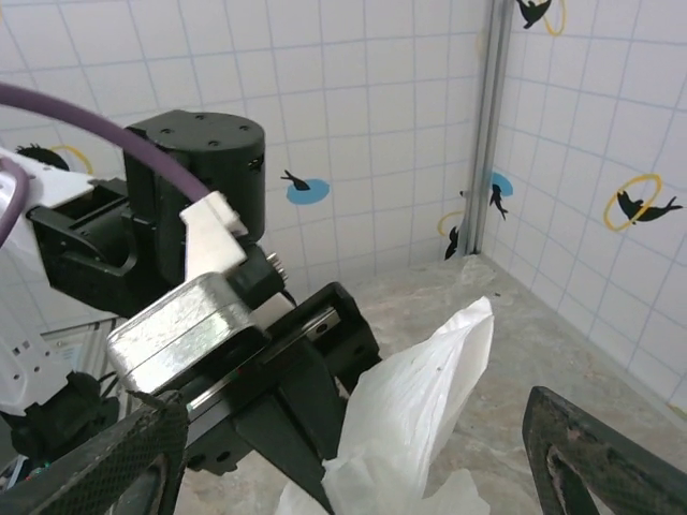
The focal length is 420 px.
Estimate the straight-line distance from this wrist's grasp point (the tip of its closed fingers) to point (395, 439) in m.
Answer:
0.047

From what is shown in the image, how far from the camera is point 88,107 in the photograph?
62.4cm

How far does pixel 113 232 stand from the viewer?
0.828ft

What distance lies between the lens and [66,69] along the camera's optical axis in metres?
0.593

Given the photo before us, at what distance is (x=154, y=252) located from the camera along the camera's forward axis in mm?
235

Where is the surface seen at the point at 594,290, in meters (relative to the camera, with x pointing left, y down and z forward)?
(-0.411, 0.054, 0.694)

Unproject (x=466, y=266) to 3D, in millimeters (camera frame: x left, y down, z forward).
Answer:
(-257, 18, 908)

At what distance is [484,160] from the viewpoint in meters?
0.871

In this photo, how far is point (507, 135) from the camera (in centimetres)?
81.6

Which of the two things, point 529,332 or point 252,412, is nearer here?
point 252,412

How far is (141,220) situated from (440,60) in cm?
69.6

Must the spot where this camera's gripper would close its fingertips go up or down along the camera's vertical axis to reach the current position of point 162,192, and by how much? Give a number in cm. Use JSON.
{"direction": "up", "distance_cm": 6.7}

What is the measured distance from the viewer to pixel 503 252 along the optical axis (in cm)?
90.7

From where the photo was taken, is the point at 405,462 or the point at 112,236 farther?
the point at 112,236

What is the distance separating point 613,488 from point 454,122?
84.8cm

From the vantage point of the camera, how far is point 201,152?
0.189 meters

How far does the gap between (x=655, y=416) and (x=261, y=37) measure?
79.5cm

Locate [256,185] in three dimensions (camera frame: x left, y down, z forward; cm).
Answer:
(4.6, -3.7, 21.1)

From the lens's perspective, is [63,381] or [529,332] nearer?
[63,381]

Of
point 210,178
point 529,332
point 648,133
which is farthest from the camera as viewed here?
point 529,332

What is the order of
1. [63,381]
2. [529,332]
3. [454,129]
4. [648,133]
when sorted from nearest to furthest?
[63,381]
[648,133]
[529,332]
[454,129]

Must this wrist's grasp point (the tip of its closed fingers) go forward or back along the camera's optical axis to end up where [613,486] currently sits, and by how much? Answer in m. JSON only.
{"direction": "back", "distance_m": 0.032}

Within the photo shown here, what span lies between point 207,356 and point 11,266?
2.521 ft

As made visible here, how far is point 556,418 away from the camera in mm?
79

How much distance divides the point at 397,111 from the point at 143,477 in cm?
78.5

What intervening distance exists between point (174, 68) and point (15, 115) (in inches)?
9.19

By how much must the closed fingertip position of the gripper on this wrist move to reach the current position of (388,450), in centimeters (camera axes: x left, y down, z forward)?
(-1.1, 2.7, 3.9)
